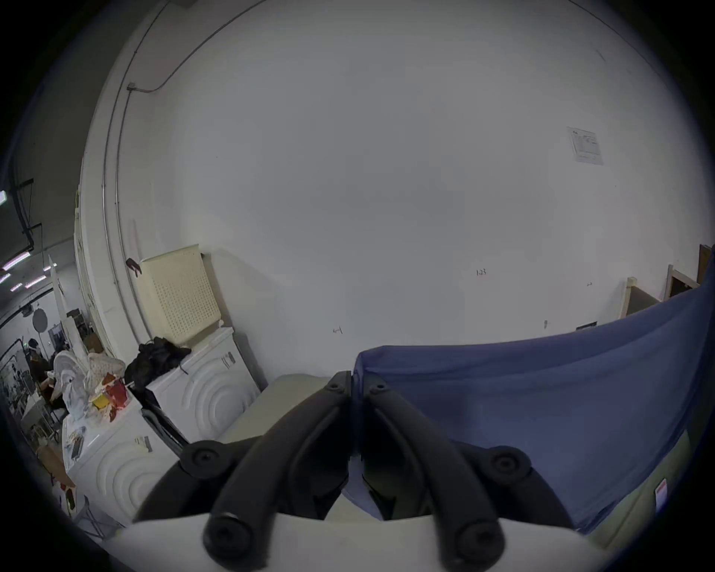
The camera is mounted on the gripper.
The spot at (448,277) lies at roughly 76 cm from the camera.
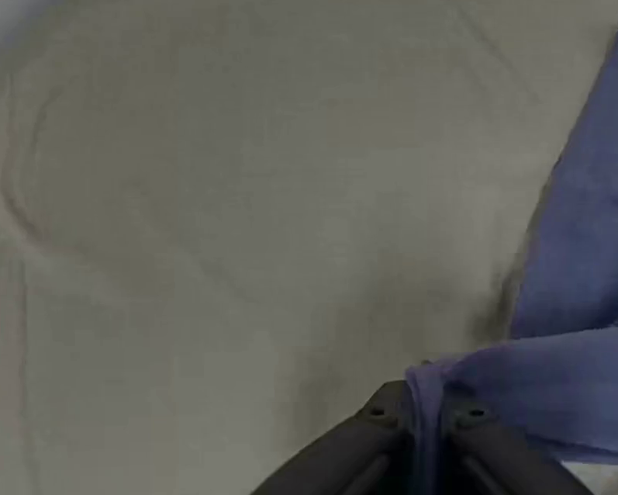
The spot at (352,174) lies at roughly 25 cm from the camera.
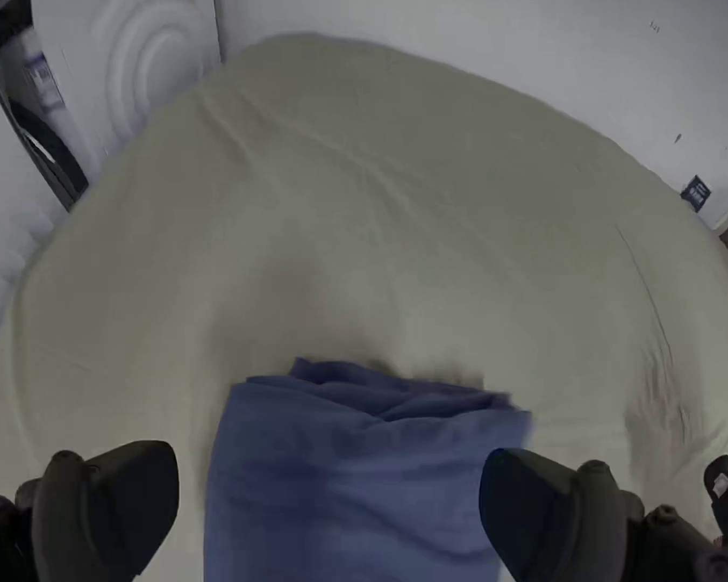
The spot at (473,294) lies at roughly 30 cm from the camera.
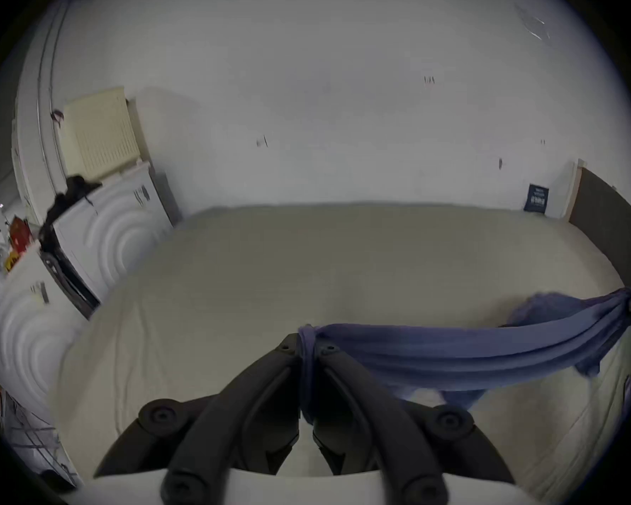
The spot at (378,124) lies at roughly 59 cm from the camera.
